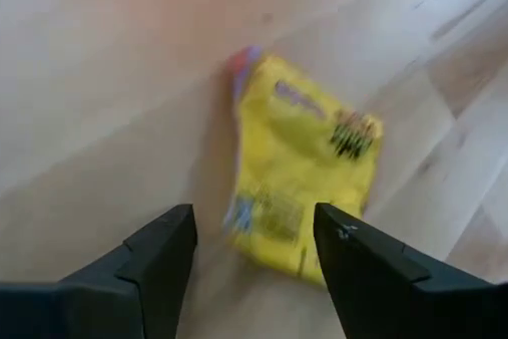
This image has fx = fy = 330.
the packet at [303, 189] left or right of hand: Right.
